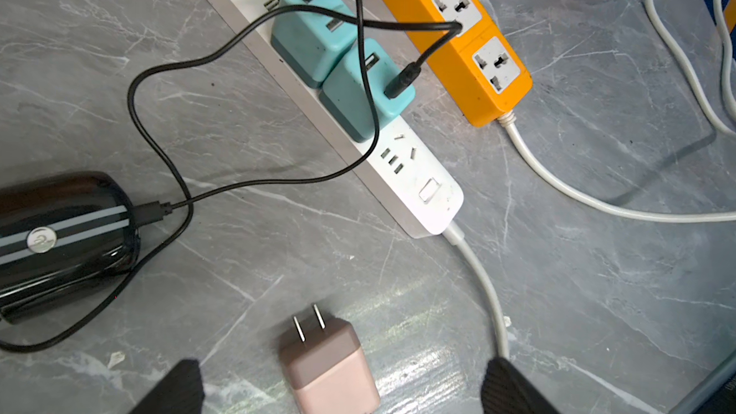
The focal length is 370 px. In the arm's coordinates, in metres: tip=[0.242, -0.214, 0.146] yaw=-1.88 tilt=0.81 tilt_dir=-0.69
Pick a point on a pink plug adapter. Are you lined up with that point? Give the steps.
Pink plug adapter: at (331, 388)
Going straight down, the gripper lands at: (260, 322)
Offset right in the picture ~ 0.034 m
Offset up in the picture ~ -0.029 m
Picture right, in the arm's axes = (cos(yaw), sin(yaw)) = (cos(-1.88), sin(-1.88)) = (-0.304, -0.953)
Picture up, in the arm's axes = (-sin(yaw), cos(yaw)) = (0.953, -0.304)
Move = offset right * picture right + offset up * picture up = 0.034 * (-0.304, -0.953) + (-0.029) * (0.953, -0.304) = (-0.038, -0.024) m
Target = tip + move = (0.242, -0.214) + (-0.038, -0.024) = (0.204, -0.238) m
Length of the move = sqrt((-0.038)**2 + (-0.024)**2) = 0.045 m
Lined up (within 0.02 m)? 0.045 >= 0.02, so no
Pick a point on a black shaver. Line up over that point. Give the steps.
Black shaver: at (43, 245)
Going straight down, the gripper lands at: (260, 322)
Offset right in the picture ~ -0.099 m
Offset up in the picture ~ 0.035 m
Picture right, in the arm's axes = (cos(yaw), sin(yaw)) = (cos(-1.88), sin(-1.88)) = (-0.304, -0.953)
Picture up, in the arm's axes = (-sin(yaw), cos(yaw)) = (0.953, -0.304)
Move = offset right * picture right + offset up * picture up = -0.099 * (-0.304, -0.953) + 0.035 * (0.953, -0.304) = (0.063, 0.084) m
Target = tip + move = (0.242, -0.214) + (0.063, 0.084) = (0.305, -0.130) m
Length of the move = sqrt(0.063**2 + 0.084**2) = 0.105 m
Already lined up (within 0.02 m)? 0.105 >= 0.02, so no
